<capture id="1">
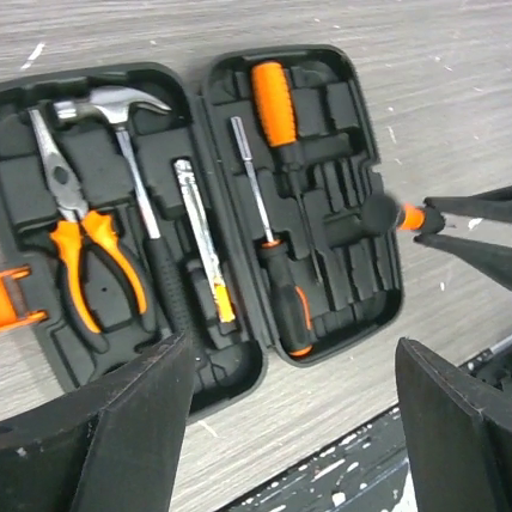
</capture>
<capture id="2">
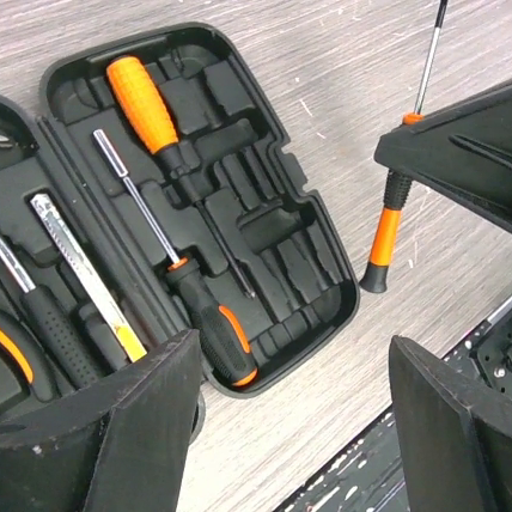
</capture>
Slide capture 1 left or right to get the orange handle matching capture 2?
left
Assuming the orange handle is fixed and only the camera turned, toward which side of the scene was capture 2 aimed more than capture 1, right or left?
right
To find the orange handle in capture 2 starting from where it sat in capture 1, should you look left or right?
left
